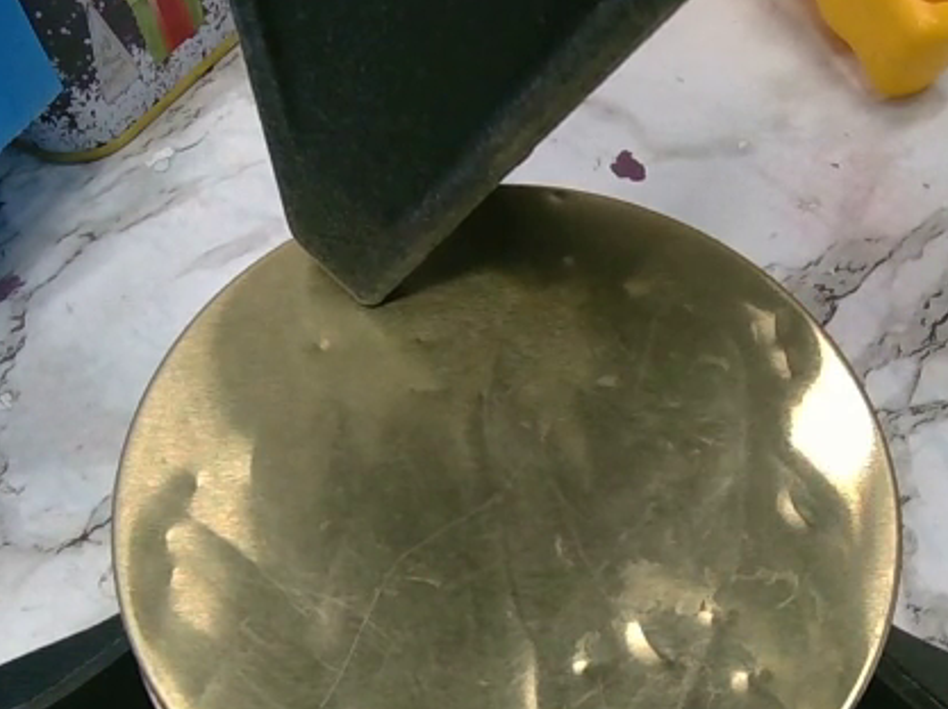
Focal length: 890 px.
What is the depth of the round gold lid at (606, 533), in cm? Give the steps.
Physical span: about 7.8 cm
Endpoints: (136, 654), (887, 462)
Span in the image = sqrt((887 - 136)^2 + (654 - 462)^2) = 775 px
Depth = focal length * physical span / span in the image = 890 * 7.8 / 775 = 9.0 cm
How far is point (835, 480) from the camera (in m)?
0.094
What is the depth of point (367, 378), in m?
0.098
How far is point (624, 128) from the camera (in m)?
0.212
